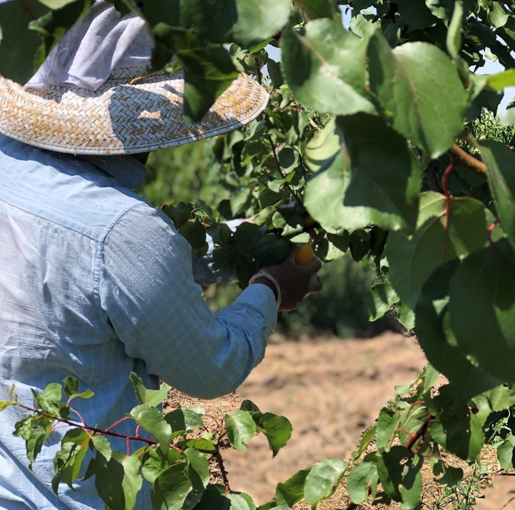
> Is the shirt cuff at (261, 303) more in the foreground than the twig at (91, 429)? Reply YES or NO.
NO
> Find the depth of the shirt collar at (119, 168). Roughly is fine. Don't use digits.
six feet
> Measure the straight-line distance from the shirt collar at (119, 168) to the shirt sleeve at (177, 309). Roughly is fine. Don't use digits.
one foot
> How far from the camera would you say the shirt sleeve at (177, 309) is? Roughly is fine. Don't use digits.
six feet
> Check which of point (473, 328) and point (404, 429) is farther from the camera.
point (404, 429)
